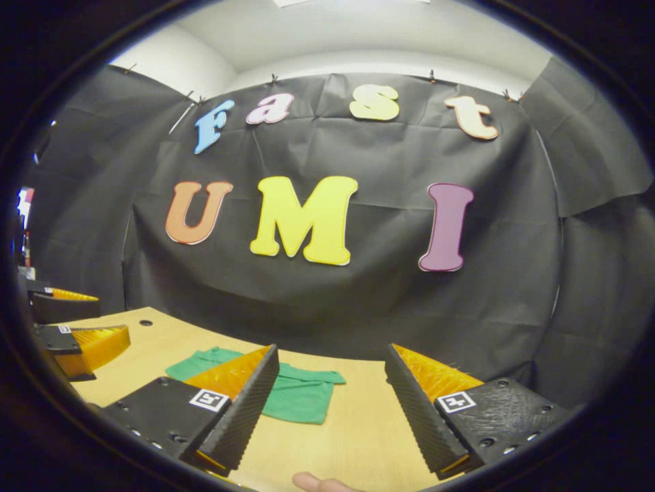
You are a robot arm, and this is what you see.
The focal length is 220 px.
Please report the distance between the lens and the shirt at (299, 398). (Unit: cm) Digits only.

39.0

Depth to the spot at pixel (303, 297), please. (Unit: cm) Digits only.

67.7

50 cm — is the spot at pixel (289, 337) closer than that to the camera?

no

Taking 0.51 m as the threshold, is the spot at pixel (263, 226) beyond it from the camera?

yes

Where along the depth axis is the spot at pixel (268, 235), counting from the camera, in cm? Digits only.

72.5

